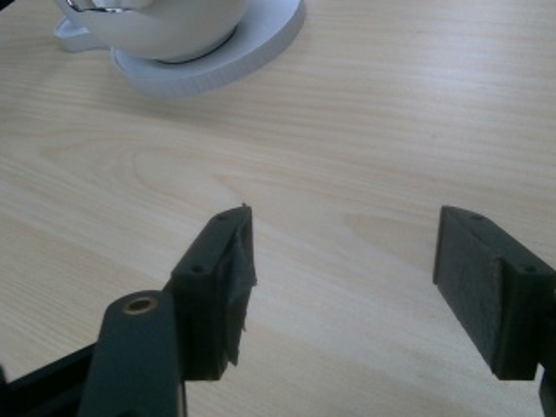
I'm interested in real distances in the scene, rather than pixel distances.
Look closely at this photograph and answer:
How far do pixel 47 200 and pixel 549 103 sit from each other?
31.3 centimetres

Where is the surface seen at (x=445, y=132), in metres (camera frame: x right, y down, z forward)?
(0.093, -0.042, 0.201)

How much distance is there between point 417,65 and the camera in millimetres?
238

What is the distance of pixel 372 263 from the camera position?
0.565 ft

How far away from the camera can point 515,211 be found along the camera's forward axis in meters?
0.165

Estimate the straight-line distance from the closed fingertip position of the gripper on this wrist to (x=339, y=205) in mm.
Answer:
85

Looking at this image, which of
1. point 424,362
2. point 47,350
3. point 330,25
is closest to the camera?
point 424,362

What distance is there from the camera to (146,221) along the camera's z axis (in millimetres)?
228

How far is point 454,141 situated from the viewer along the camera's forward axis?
0.644ft

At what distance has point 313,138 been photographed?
22.7 cm

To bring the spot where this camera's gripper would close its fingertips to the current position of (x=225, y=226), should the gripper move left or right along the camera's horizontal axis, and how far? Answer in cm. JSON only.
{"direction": "left", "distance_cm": 3.1}

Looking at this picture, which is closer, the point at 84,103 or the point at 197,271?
the point at 197,271

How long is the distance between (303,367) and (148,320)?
0.355 ft

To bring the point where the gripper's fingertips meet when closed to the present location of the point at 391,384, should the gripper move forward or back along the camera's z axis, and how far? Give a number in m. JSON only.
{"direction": "forward", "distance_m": 0.031}

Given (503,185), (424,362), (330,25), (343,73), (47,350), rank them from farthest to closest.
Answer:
1. (330,25)
2. (343,73)
3. (47,350)
4. (503,185)
5. (424,362)

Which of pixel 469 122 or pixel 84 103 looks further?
pixel 84 103

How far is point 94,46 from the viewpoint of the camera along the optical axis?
1.218ft

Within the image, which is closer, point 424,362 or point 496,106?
point 424,362

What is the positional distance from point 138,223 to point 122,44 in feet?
0.418

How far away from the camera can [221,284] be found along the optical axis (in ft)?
0.243

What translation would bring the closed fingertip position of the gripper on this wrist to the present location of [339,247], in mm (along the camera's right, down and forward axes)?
(12, 12, 71)

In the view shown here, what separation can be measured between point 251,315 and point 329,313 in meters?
0.036

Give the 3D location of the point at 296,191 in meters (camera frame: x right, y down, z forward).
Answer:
(0.011, -0.009, 0.209)

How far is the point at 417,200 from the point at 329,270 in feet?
0.185

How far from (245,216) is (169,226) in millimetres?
135

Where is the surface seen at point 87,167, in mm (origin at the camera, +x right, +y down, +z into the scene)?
(-131, -28, 272)

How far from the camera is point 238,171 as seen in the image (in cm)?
23.0
